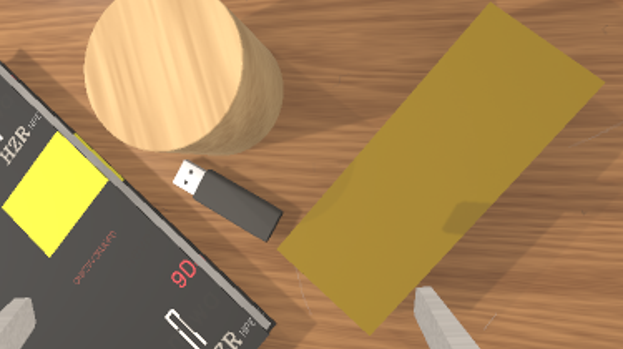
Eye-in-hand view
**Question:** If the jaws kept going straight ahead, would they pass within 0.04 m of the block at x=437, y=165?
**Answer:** No.

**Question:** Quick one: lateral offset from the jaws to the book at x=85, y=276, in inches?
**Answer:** 2.8 in to the left.

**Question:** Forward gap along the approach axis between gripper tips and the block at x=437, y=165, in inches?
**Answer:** About 2.1 in.

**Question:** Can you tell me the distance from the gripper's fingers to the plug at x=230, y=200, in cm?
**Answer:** About 8.7 cm.

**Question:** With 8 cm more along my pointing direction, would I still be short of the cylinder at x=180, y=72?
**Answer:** No.

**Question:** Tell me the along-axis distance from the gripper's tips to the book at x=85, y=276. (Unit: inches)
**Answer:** About 3.3 in.

